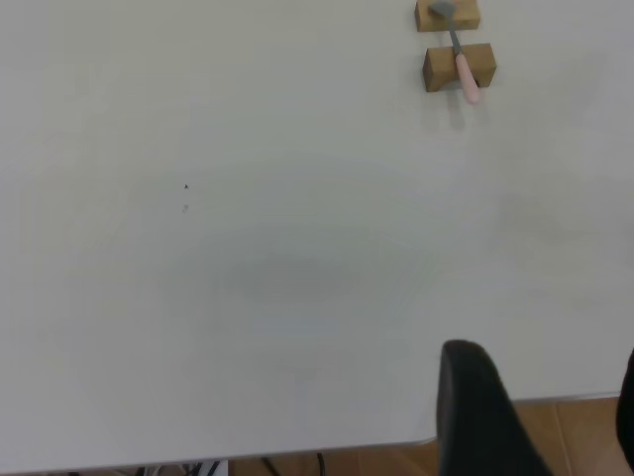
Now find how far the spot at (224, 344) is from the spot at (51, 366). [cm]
About 13.4 cm.
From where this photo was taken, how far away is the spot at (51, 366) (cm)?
It's 47.6 cm away.
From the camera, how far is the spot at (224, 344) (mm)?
Maybe 482 mm.
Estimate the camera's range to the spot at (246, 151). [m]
About 0.559 m.
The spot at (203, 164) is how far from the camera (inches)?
Its depth is about 21.8 in.
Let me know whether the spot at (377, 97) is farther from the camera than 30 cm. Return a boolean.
True
